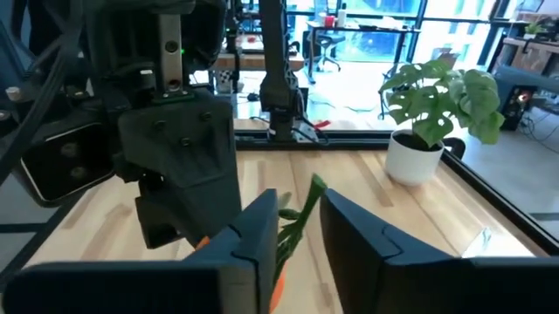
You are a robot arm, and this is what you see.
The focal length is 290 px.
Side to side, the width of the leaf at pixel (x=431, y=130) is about 4.3 centimeters.
